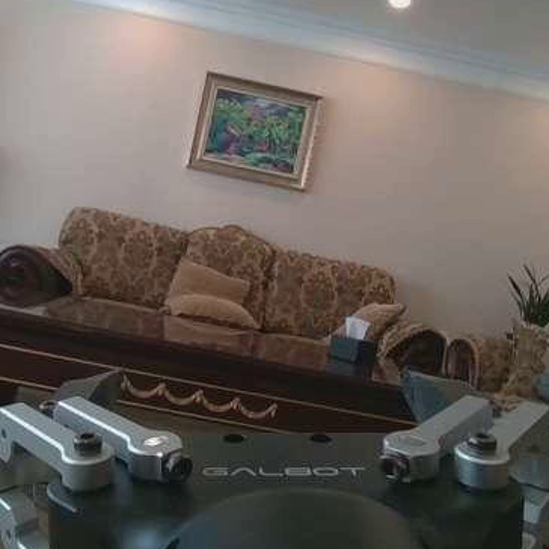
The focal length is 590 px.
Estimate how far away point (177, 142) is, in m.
3.870
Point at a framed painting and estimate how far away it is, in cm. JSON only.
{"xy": [257, 128], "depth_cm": 388.8}
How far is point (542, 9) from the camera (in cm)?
328.0
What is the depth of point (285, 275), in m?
3.558
